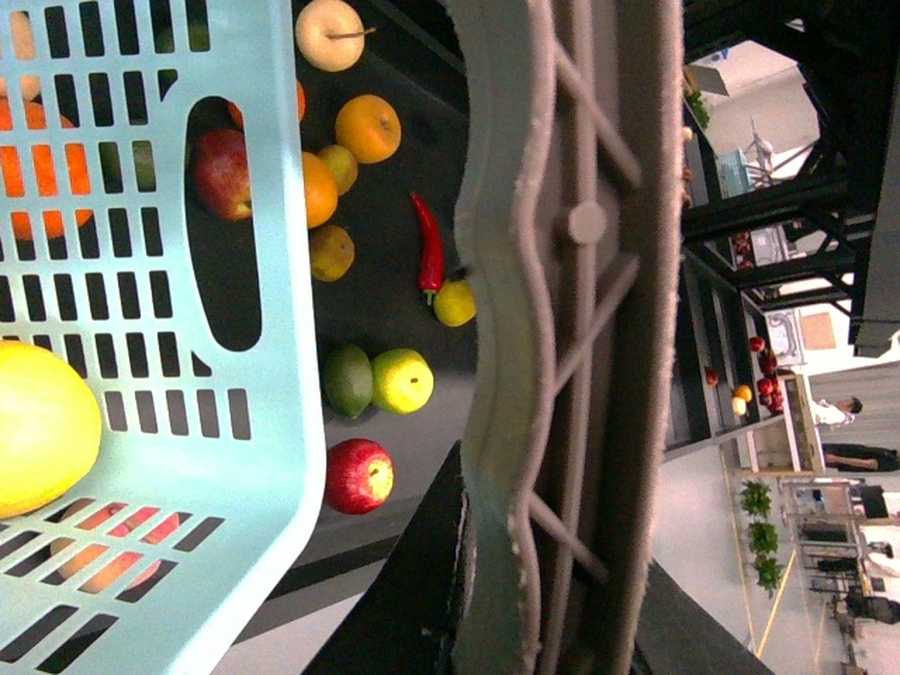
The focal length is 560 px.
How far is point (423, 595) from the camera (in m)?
0.066
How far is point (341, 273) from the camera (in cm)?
62.3
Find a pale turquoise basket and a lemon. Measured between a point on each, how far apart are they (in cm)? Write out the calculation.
Pale turquoise basket: at (280, 352), depth ≈ 22.5 cm
Lemon: at (31, 423), depth ≈ 21.4 cm
Gap across the image ≈ 9.7 cm
Depth gap = 22.5 - 21.4 = 1.1 cm
Total distance = √(gap across the image² + depth gap²) = √(9.7² + 1.1²) = 9.8 cm
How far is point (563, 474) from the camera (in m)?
0.066
